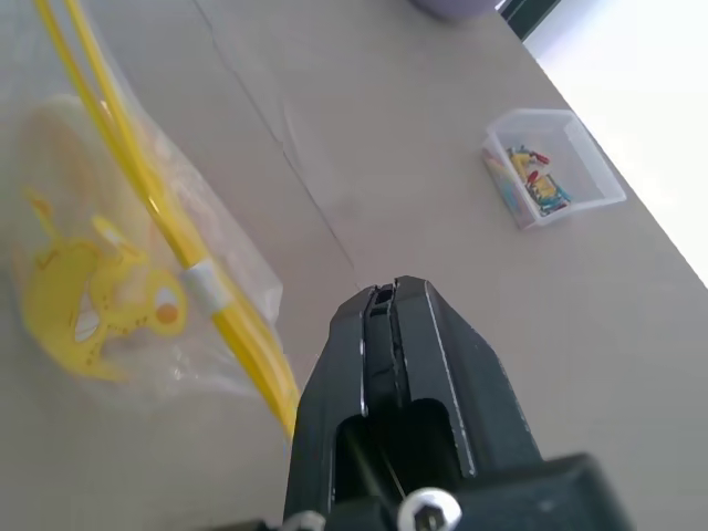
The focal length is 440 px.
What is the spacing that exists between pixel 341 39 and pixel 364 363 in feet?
1.271

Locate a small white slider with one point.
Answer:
(205, 285)

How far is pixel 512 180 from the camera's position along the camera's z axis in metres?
0.402

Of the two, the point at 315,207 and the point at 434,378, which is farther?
the point at 315,207

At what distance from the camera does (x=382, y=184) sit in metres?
0.347

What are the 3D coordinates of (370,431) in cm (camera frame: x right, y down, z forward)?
(0.3, 2.4, 6.4)

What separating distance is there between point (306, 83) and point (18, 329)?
0.849 ft

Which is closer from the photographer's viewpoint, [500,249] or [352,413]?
[352,413]

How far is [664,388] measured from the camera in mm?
411

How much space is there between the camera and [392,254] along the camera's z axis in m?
0.318

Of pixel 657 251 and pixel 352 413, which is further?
pixel 657 251

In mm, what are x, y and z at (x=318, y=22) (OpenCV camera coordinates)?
(-26, -211, 376)

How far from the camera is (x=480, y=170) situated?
41.9cm

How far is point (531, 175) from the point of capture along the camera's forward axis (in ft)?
1.399

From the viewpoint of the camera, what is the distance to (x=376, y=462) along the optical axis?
0.208ft

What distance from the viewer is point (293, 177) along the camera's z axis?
0.301 metres
